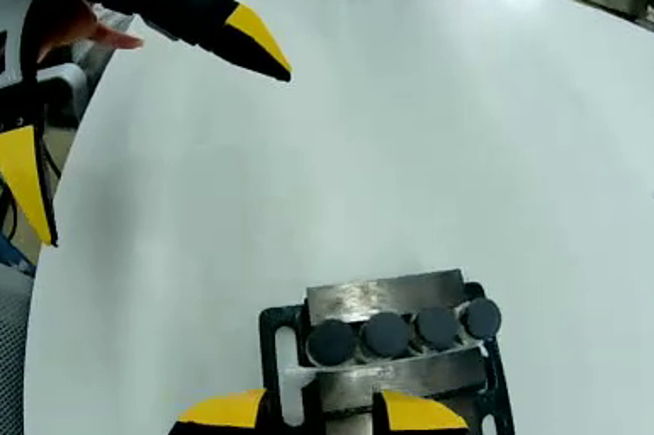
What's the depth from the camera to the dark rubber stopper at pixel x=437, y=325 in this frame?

13.8 centimetres.

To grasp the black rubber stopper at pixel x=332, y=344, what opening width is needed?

2.0 centimetres.

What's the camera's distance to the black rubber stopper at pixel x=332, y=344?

13.6 centimetres.

